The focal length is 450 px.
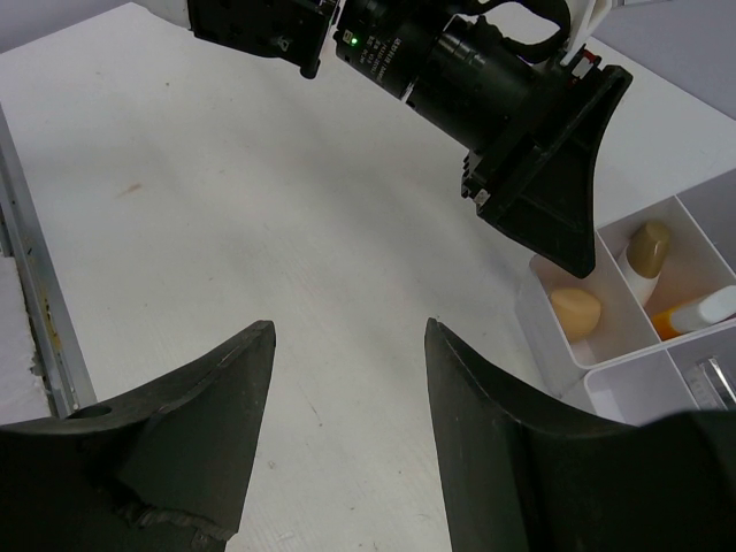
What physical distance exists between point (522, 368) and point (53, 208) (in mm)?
533

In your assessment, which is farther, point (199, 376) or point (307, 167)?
point (307, 167)

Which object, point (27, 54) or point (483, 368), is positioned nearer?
point (483, 368)

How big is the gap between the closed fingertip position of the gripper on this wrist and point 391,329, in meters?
0.254

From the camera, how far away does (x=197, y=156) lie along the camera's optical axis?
0.533m

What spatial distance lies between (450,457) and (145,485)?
0.070m

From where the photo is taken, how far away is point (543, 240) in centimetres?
27.4

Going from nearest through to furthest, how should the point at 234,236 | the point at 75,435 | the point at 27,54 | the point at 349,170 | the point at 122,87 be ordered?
1. the point at 75,435
2. the point at 234,236
3. the point at 349,170
4. the point at 122,87
5. the point at 27,54

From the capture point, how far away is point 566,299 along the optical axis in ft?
1.153

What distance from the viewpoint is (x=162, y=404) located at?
8.0cm

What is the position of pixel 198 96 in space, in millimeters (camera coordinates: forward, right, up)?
(590, -224, 246)

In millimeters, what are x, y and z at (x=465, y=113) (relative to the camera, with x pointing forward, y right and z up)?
(250, 54, 94)

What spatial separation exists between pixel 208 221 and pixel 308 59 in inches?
11.08

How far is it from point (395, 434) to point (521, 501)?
30.9cm

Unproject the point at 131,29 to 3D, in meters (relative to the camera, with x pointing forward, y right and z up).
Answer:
(0.686, -0.365, 0.390)

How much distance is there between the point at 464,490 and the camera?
94 millimetres

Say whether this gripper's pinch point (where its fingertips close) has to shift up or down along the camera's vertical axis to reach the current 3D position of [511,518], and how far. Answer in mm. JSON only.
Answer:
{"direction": "down", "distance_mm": 18}

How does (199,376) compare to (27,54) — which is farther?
(27,54)

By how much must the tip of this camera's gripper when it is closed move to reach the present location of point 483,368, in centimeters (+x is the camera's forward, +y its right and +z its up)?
(-4.6, 3.3, -0.3)

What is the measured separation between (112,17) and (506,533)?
89.6 centimetres

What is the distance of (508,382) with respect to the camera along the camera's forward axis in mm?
95

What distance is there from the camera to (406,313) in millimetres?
407

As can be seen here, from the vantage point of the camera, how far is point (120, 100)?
60.0cm

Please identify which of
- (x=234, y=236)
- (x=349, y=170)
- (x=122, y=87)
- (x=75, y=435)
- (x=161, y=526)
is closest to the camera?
(x=75, y=435)

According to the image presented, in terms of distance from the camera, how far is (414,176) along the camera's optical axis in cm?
48.8

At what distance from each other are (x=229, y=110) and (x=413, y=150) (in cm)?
24.5

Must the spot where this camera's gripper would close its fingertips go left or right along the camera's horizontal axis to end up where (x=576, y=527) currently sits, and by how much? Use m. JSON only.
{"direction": "right", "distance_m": 0.030}
